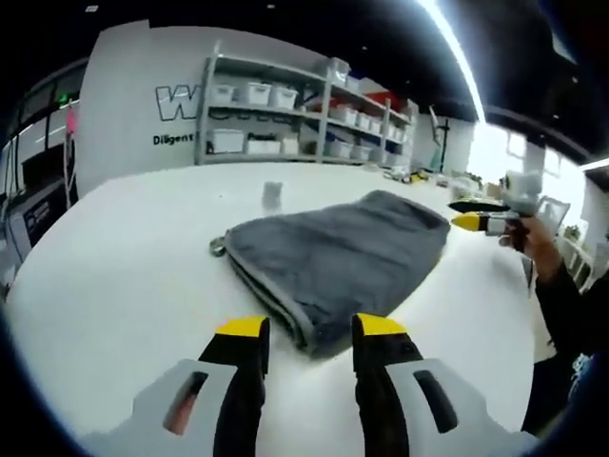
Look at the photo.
1. Less than 0.07 meters between the lens and point (x=424, y=350)?
No
2. Point (x=427, y=157) is how far from the camera, in m? Roughly is fine.
4.93 meters
3. How far off is point (x=280, y=103) from point (x=373, y=333), in m? Roughly is fine.
2.75 meters
4. Would point (x=373, y=333) be more than 0.2 meters from the camera in this shot?
No
5. Which is farther away in this picture, point (x=194, y=222) or point (x=281, y=96)?
Point (x=281, y=96)
6. Between point (x=251, y=180) and point (x=280, y=103), which is nearer the lens?
Point (x=251, y=180)
